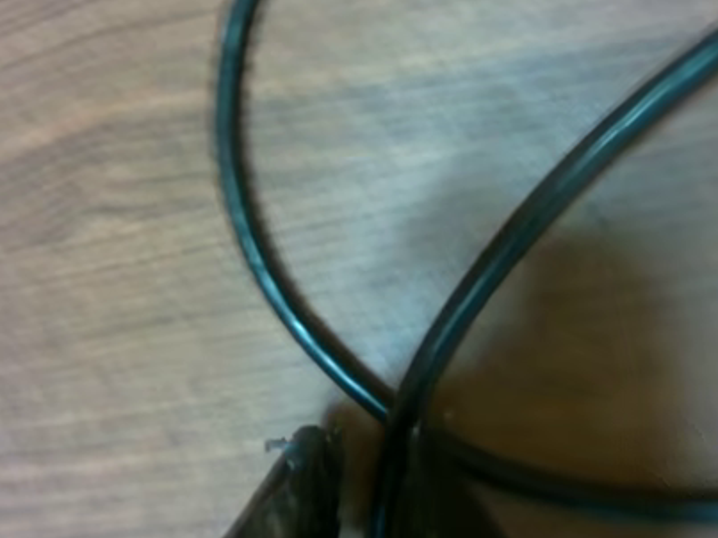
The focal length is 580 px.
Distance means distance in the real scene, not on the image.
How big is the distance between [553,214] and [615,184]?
11 millimetres

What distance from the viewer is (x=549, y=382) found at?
3.83 inches

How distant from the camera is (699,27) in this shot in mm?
92

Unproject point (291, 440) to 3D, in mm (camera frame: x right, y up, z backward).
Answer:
(-12, -30, -102)

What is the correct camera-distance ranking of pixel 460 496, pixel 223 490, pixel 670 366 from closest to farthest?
pixel 460 496 → pixel 670 366 → pixel 223 490

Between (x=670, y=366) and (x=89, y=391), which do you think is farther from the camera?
(x=89, y=391)

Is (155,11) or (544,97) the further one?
(155,11)

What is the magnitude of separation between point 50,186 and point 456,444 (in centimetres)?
9.8

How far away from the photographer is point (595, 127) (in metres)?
0.096

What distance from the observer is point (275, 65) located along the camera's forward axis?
111mm

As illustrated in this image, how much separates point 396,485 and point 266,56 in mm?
83

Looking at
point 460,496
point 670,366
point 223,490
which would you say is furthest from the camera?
point 223,490

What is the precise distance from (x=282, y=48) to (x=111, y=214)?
0.049 meters

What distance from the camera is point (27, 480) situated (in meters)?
0.124

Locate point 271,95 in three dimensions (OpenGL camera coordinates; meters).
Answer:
(-0.017, 0.034, -0.111)

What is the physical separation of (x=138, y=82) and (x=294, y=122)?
0.036 metres

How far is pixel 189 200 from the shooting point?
0.116m

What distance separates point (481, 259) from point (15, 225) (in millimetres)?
99

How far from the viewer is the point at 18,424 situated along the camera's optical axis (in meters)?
0.125

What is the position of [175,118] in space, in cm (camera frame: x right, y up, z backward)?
(-3.7, 3.0, -11.7)

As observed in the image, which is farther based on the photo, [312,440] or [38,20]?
[38,20]

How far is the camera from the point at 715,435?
0.297ft

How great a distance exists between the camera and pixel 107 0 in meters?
0.122
